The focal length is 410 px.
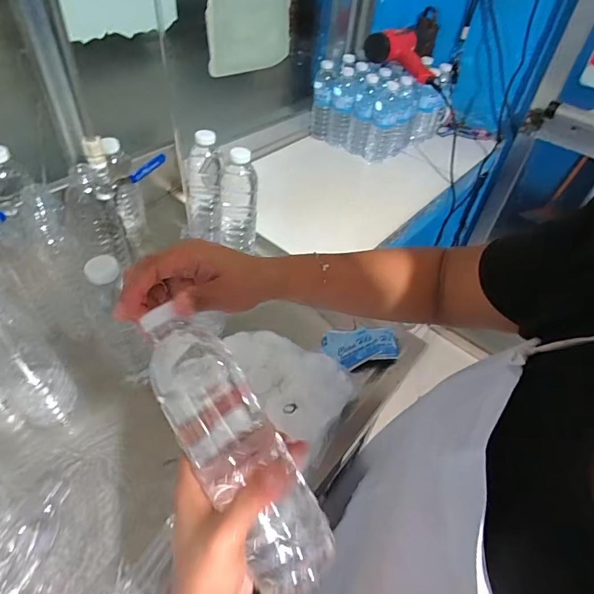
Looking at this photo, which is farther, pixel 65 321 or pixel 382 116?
pixel 382 116

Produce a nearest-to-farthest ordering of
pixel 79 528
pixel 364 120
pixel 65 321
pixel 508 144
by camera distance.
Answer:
pixel 79 528, pixel 65 321, pixel 364 120, pixel 508 144

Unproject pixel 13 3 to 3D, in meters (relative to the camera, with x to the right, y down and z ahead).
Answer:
(-0.397, -0.414, 0.545)

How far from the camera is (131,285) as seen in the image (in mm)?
279

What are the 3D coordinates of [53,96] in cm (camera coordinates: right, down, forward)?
(-38.7, -32.1, 62.9)

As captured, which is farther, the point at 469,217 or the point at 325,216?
the point at 469,217

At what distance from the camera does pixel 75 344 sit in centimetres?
58.8

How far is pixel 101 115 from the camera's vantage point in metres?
1.054

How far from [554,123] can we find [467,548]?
3.739 feet

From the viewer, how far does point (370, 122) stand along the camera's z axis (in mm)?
1002

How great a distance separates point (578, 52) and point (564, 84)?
0.256 ft

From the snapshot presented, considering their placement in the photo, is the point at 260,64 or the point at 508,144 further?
the point at 508,144

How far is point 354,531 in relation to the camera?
1.223ft

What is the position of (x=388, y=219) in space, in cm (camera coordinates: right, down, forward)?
(27.1, -23.5, 117.6)

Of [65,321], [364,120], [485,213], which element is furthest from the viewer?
[485,213]

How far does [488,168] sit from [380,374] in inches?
37.05

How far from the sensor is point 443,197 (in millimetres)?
1011

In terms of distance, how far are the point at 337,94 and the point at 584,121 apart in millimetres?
641

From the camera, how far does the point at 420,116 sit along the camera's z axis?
1.071 meters

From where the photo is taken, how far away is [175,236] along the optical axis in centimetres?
74.8

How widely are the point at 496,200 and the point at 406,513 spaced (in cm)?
130.3

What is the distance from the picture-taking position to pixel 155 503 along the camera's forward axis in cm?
48.1

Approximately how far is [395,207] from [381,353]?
668mm
